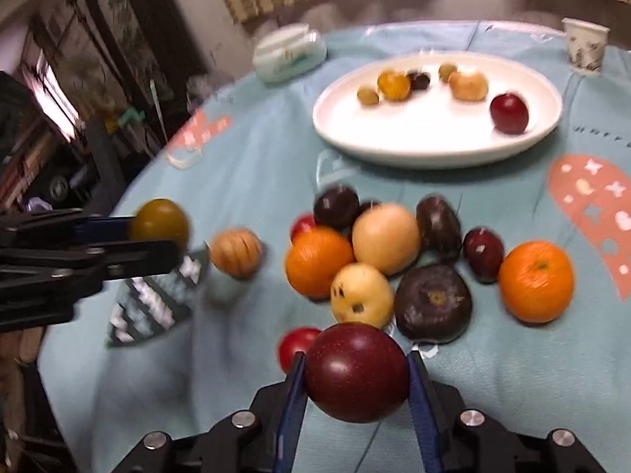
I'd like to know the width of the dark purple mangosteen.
4.4 cm.

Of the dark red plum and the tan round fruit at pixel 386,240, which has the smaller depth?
The dark red plum.

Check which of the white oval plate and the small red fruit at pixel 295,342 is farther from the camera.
The white oval plate.

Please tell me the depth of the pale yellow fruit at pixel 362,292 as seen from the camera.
16.6 cm.

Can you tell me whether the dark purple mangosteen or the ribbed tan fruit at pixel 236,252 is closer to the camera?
The dark purple mangosteen.

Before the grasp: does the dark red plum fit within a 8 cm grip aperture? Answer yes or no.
Yes.

